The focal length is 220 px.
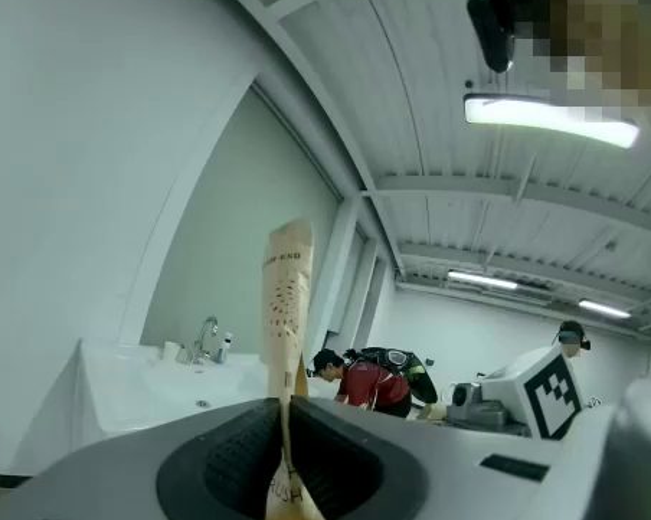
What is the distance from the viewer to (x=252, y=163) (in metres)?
1.36

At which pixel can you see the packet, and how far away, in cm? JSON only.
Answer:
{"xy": [290, 310], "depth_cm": 11.6}

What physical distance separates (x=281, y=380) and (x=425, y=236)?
3.93 metres

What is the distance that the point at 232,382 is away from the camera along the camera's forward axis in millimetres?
937

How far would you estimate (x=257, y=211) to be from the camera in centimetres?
142.9

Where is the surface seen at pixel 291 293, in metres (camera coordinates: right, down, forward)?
(-0.019, 0.019, 0.122)

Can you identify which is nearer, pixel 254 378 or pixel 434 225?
pixel 254 378

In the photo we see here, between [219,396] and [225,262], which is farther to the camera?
[225,262]

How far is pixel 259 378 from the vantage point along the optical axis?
3.270 ft

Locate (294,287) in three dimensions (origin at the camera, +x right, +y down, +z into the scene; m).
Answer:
(-0.018, 0.016, 0.124)

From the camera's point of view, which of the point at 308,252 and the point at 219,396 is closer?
the point at 308,252

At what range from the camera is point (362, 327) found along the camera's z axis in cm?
375.1

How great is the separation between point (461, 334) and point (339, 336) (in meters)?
3.19

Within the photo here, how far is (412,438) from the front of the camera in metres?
0.06

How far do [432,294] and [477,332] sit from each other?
1304 millimetres

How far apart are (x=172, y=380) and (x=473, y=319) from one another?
18.055 ft

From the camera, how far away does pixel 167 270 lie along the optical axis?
885 millimetres

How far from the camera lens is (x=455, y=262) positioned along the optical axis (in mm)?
3702
